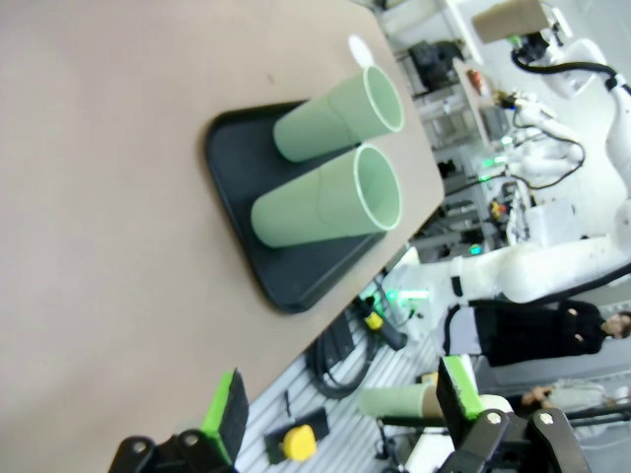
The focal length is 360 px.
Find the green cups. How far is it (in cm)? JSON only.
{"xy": [326, 197], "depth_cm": 33.5}
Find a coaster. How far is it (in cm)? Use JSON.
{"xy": [361, 43], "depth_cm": 76.2}
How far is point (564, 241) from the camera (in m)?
1.897
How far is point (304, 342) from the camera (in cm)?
44.9
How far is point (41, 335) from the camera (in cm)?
22.4
